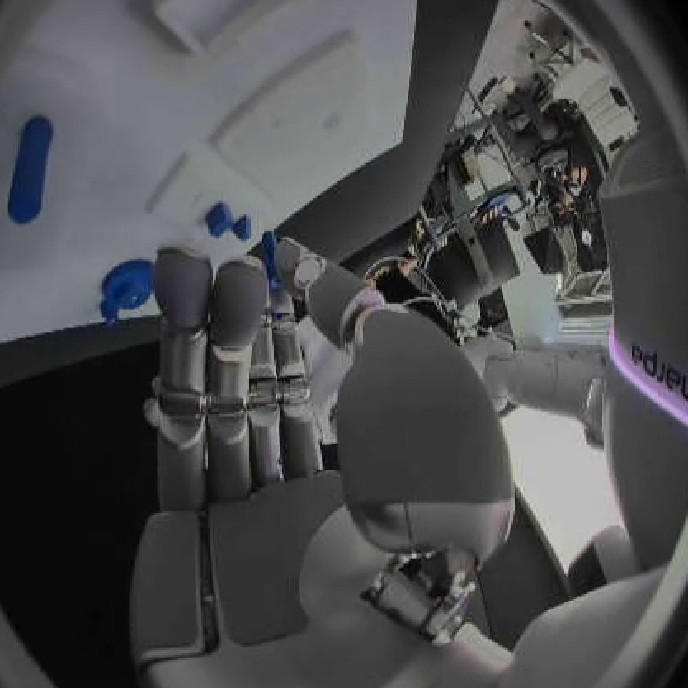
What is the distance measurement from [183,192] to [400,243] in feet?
5.023

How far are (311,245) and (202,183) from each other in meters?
0.304

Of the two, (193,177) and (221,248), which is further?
(221,248)

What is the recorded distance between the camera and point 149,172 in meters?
0.094

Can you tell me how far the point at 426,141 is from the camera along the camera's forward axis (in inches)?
10.45

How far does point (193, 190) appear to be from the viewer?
137 mm

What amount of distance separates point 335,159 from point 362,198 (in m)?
0.152

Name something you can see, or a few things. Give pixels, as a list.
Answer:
- small blue peg [269,254]

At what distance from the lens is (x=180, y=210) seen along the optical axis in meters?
0.142

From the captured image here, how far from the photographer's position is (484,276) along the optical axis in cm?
110.8

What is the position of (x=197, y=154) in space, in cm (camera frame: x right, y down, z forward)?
(-10.0, -10.8, 11.1)

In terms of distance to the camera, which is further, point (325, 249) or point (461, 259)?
point (461, 259)

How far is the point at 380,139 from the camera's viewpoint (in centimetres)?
21.7

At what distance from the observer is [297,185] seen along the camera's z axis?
0.223 meters

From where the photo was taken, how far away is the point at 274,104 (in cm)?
11.5

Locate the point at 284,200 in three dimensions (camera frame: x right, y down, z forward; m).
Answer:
(-0.068, -0.137, 0.237)

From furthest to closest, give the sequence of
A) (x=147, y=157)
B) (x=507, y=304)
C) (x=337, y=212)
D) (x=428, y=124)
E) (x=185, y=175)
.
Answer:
(x=507, y=304) → (x=337, y=212) → (x=428, y=124) → (x=185, y=175) → (x=147, y=157)

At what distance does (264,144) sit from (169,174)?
0.077 meters
